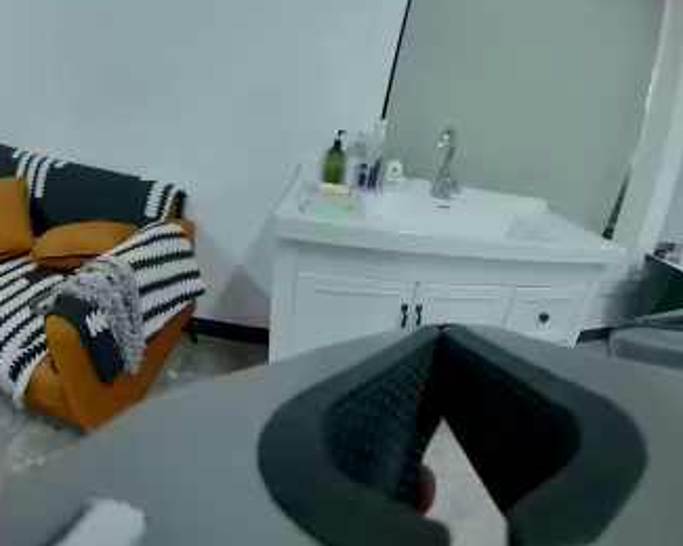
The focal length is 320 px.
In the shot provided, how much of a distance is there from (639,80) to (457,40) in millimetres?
1271

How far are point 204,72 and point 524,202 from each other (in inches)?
51.64

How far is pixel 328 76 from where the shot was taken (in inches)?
37.77

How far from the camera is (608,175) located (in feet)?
4.426

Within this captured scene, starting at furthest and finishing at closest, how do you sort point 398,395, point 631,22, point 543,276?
point 631,22 > point 543,276 > point 398,395

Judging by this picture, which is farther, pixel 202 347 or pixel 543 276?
pixel 202 347

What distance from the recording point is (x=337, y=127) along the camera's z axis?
103.8cm

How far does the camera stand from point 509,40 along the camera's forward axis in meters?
1.002

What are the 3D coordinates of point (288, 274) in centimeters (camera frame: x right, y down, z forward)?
(-11.8, 0.4, 75.3)

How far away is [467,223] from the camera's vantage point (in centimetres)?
107.2

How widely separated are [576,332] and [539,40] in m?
1.318

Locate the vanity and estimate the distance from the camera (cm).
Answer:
(406, 286), 78.2 cm

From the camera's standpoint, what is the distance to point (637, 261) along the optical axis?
1408 mm

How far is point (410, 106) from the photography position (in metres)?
1.152

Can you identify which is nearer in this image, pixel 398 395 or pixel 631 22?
pixel 398 395

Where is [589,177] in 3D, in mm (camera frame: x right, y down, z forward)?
(1365, -470, 1347)

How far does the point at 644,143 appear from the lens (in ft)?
3.983

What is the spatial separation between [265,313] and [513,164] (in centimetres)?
129.8
